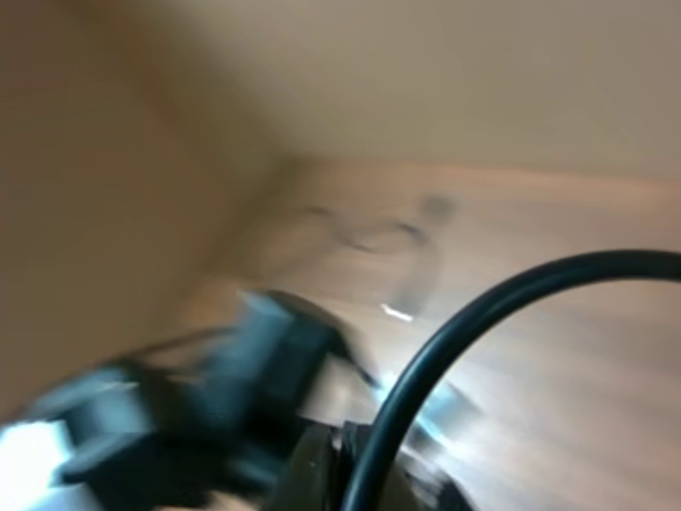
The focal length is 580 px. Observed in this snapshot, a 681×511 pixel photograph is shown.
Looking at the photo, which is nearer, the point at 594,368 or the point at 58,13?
the point at 594,368

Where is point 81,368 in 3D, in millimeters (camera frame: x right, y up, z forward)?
(-405, -177, 911)

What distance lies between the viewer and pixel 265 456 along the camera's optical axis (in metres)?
0.336

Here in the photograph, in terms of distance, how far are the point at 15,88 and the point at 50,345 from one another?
0.376m

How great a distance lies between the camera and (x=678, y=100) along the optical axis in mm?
560

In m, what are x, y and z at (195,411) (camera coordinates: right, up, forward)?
(-0.078, -0.084, 0.315)

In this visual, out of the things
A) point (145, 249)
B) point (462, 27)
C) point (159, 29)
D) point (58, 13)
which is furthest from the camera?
point (145, 249)

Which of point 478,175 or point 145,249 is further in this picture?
point 145,249

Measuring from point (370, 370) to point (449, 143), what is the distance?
33.8cm

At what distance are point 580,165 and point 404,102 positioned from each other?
0.242 m

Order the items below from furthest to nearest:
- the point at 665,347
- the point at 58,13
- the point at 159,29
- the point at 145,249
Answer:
1. the point at 145,249
2. the point at 159,29
3. the point at 58,13
4. the point at 665,347

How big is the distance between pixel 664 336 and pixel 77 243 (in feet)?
2.586

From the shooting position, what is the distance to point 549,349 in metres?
0.611

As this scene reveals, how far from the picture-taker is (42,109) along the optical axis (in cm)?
82.0

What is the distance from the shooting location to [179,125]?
3.137ft

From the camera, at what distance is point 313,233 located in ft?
3.066

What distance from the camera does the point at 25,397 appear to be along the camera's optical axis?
863mm

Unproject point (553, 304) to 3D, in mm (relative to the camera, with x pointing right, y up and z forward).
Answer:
(236, -54, 641)

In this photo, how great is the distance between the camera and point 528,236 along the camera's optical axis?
71.1 cm

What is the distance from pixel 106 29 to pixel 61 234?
315mm

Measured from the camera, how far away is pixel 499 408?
600 mm

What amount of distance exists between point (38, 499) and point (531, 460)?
43.8 cm

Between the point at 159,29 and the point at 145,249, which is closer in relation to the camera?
the point at 159,29
